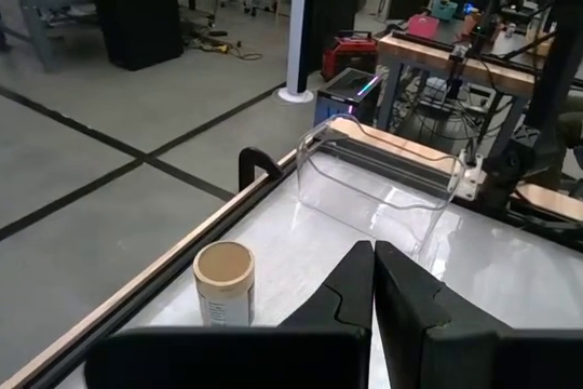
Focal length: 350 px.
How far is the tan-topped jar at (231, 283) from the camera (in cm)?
32.6
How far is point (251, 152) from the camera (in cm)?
63.7
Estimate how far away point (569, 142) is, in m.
1.90
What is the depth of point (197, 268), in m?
0.34
